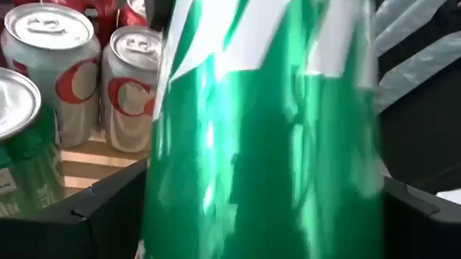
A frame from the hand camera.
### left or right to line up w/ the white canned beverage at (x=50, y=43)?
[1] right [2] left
2

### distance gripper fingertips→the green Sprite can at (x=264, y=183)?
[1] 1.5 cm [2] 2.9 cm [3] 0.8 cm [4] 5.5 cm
4

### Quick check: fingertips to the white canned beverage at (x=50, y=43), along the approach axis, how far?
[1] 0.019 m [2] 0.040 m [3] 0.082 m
3

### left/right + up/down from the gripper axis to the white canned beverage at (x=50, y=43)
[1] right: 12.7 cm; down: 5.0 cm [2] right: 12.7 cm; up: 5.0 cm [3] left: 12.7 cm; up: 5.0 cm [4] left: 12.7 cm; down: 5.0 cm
3

